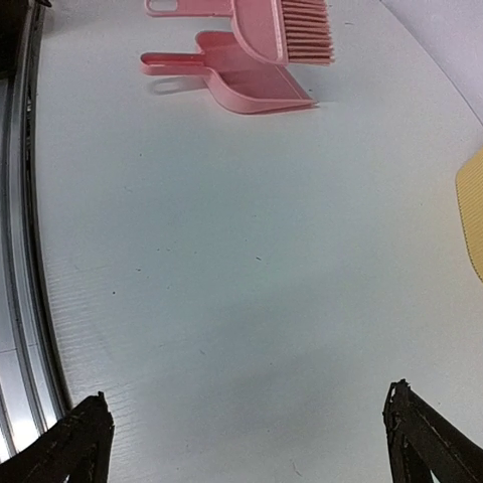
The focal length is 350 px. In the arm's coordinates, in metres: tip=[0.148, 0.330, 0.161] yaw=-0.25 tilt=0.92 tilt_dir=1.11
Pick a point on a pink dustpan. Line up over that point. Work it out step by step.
Pink dustpan: pixel (249, 86)
Spot straight below the gripper: (193, 401)
Offset right in the picture ≈ 0.049 m
Offset up in the picture ≈ 0.340 m
Picture right, in the arm's axes = (cos(yaw), sin(yaw)) = (cos(-0.25), sin(-0.25)) = (0.969, -0.247)
Picture up, in the arm's axes = (-sin(yaw), cos(yaw)) = (0.247, 0.969)
Move = offset right × picture right + offset up × picture up = 0.049 × (0.969, -0.247) + 0.340 × (0.247, 0.969) = (0.131, 0.317) m
Goal = tip + move = (0.148, 0.330) + (0.131, 0.317) = (0.279, 0.647) m
Distance to move = √(0.131² + 0.317²) = 0.343 m
Lined up before the move (within 0.02 m)? 0.343 ≥ 0.02, so no
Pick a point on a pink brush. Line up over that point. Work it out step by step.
Pink brush: pixel (282, 32)
Spot straight below the gripper: (193, 401)
Offset right in the picture ≈ 0.055 m
Offset up in the picture ≈ 0.306 m
Picture right, in the arm's axes = (cos(yaw), sin(yaw)) = (cos(-0.25), sin(-0.25)) = (0.969, -0.247)
Picture up, in the arm's axes = (-sin(yaw), cos(yaw)) = (0.247, 0.969)
Move = offset right × picture right + offset up × picture up = 0.055 × (0.969, -0.247) + 0.306 × (0.247, 0.969) = (0.129, 0.283) m
Goal = tip + move = (0.148, 0.330) + (0.129, 0.283) = (0.277, 0.613) m
Distance to move = √(0.129² + 0.283²) = 0.311 m
Lined up before the move (within 0.02 m)? 0.311 ≥ 0.02, so no
